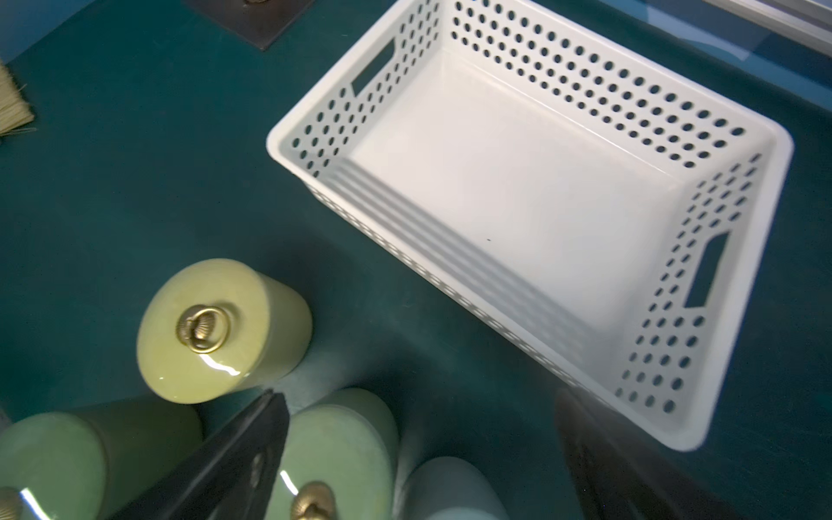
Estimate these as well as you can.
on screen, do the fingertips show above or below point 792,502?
above
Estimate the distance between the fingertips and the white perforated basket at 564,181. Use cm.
29.5 cm
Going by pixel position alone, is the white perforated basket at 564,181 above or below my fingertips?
above
